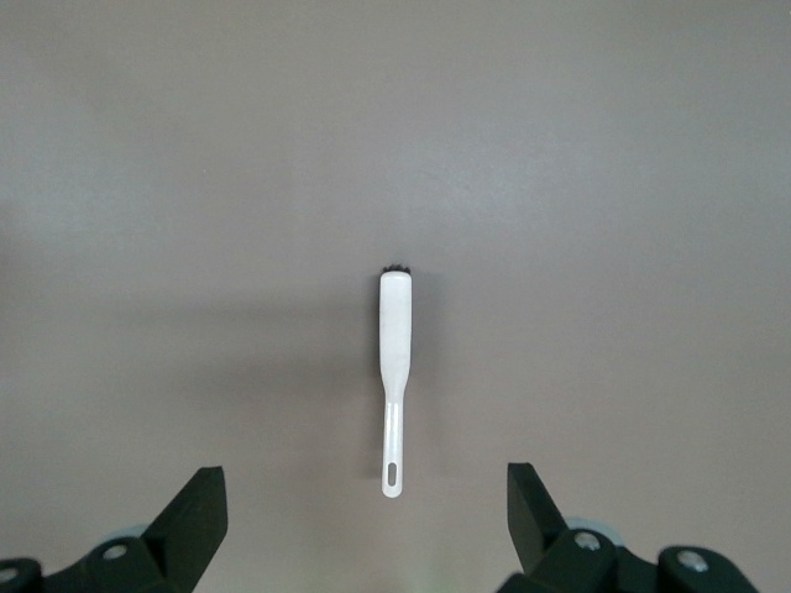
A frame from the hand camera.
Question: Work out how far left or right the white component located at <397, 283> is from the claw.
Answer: 1.3 centimetres right.

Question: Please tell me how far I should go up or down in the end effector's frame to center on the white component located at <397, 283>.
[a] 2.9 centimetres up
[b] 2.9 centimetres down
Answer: a

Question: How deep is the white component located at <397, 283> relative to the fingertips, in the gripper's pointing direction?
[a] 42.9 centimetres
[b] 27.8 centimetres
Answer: a

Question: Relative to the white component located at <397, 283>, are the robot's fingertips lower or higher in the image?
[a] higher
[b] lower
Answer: b

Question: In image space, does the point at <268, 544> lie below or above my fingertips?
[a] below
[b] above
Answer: a

